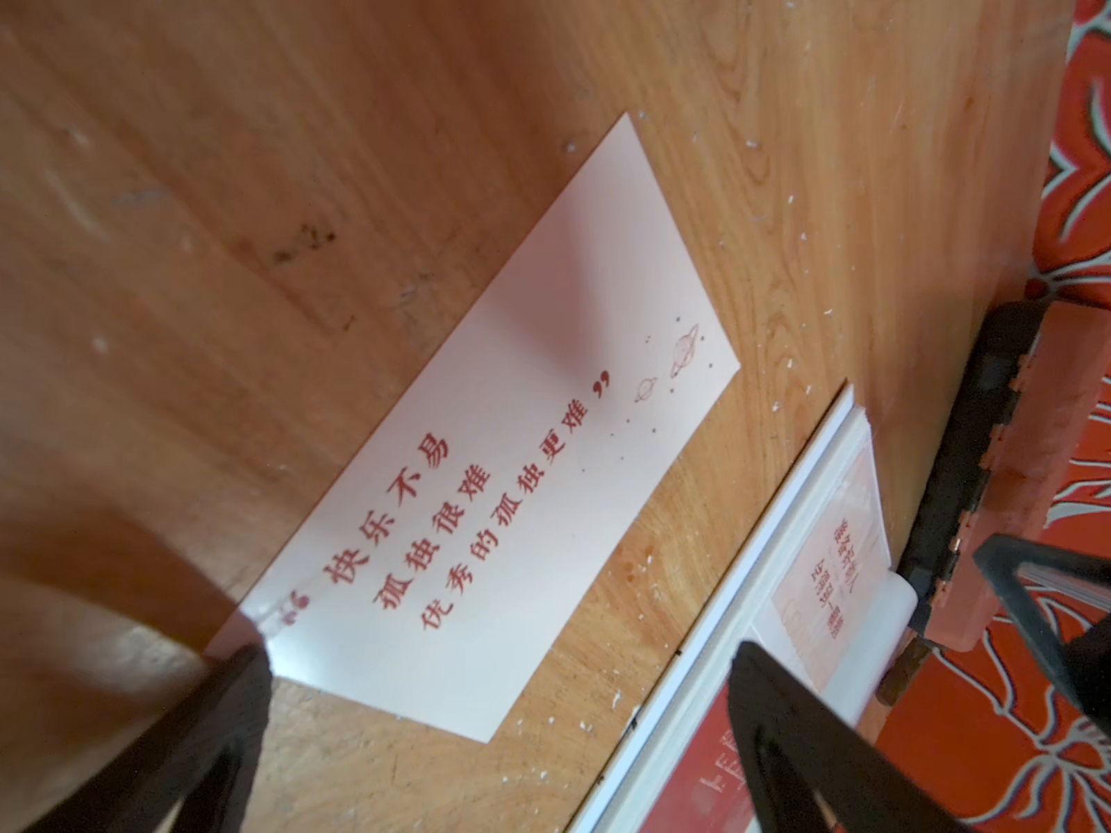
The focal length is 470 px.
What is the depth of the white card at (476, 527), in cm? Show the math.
Actual size ≈ 14.1 cm
Opposite edges: (345, 697), (688, 254)
Size in pixels = √((688 - 345)² + (697 - 254)²) = 560 px
Depth = focal length · actual size / size in pixels = 470 · 14.1 / 560 = 11.8 cm
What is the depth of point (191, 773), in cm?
7.4
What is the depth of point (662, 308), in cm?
13.5
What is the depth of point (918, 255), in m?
0.24
